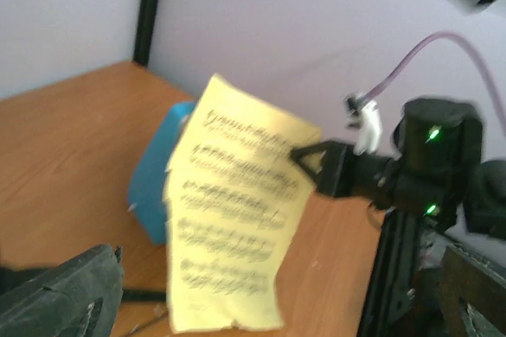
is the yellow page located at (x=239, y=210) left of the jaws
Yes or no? yes
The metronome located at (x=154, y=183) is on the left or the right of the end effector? left
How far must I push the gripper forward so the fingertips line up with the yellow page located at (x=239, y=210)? about 28.9 centimeters
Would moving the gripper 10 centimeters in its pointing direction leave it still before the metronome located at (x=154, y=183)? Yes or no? yes
